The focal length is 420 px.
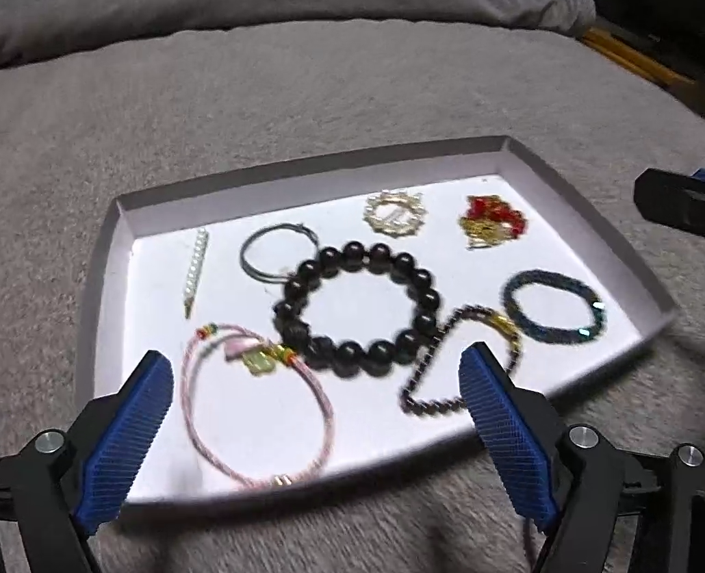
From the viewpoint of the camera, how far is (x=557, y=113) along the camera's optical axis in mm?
439

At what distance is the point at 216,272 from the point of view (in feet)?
0.777

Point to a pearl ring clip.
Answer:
(395, 212)

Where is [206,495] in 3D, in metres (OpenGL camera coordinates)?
(-0.045, -0.069, -0.118)

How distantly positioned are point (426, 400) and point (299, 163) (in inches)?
6.49

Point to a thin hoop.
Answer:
(276,252)

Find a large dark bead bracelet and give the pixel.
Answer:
(358,311)

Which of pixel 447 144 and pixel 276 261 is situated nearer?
pixel 276 261

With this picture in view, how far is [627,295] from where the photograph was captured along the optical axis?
0.225 meters

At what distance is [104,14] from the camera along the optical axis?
510 millimetres

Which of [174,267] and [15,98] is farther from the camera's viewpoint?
[15,98]

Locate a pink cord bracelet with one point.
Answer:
[248,406]

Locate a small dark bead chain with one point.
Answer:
(453,357)

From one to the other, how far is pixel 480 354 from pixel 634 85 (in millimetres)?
786

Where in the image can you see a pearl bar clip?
(196, 273)

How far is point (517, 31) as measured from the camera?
729mm

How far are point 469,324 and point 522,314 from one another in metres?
0.032

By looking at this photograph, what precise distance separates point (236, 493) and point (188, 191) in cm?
19.0

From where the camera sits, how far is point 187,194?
246 millimetres

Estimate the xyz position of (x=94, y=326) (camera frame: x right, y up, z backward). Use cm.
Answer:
(-12.2, -2.2, -17.4)

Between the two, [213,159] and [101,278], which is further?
[213,159]

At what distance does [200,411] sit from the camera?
0.575 feet

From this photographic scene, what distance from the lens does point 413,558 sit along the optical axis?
138 millimetres
